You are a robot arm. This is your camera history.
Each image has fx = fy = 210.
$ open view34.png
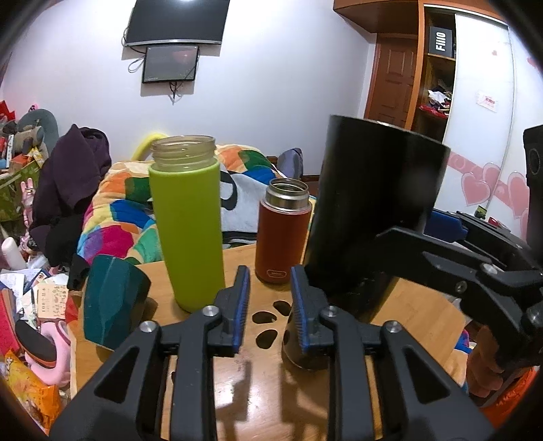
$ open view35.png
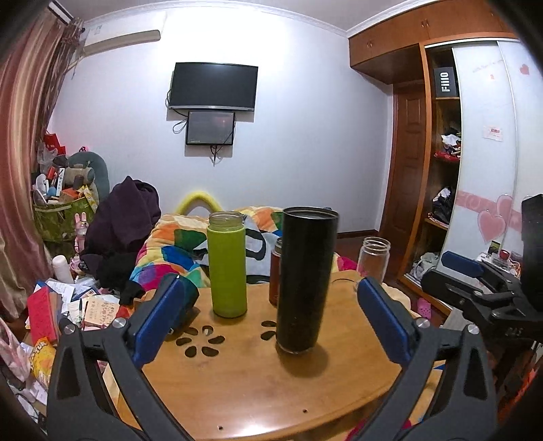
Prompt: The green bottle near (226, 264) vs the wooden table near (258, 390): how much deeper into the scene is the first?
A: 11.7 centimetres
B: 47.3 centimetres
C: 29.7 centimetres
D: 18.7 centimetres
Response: A

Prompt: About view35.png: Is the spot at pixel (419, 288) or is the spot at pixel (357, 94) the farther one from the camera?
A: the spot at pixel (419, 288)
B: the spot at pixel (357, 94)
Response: B

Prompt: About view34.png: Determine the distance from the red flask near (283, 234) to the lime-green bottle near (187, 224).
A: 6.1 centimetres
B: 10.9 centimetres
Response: B

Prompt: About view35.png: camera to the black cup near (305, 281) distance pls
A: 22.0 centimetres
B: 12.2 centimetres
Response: A

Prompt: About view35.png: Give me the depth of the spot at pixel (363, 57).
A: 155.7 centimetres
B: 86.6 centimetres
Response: A

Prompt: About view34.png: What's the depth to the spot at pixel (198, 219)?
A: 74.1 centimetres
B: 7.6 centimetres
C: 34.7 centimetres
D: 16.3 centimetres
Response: D

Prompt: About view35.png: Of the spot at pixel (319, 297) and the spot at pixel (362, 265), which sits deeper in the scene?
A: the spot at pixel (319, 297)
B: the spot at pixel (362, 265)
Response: B

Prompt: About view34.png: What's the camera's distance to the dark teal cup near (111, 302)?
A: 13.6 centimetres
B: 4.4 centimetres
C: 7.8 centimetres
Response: A

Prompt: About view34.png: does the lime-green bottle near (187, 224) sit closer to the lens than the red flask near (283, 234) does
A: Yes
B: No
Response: A

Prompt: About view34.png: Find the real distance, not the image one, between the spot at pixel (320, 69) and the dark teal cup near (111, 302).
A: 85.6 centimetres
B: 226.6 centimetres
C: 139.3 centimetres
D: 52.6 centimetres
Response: B

